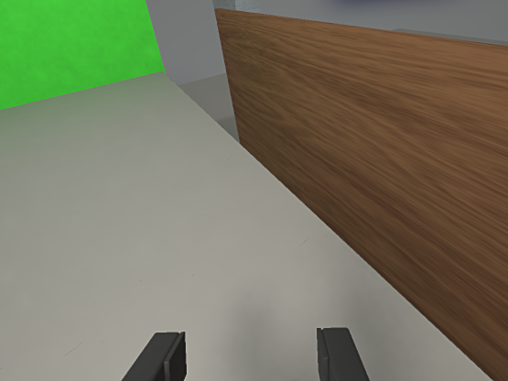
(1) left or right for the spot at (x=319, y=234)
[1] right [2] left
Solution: [1] right
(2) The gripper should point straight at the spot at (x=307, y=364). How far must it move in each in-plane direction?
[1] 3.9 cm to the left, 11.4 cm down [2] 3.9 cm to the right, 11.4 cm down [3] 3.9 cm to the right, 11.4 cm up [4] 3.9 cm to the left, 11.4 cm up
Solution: [2] 3.9 cm to the right, 11.4 cm down
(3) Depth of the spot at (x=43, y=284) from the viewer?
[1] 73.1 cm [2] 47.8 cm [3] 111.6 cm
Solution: [2] 47.8 cm
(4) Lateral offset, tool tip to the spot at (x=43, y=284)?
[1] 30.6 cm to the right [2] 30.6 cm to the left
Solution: [2] 30.6 cm to the left
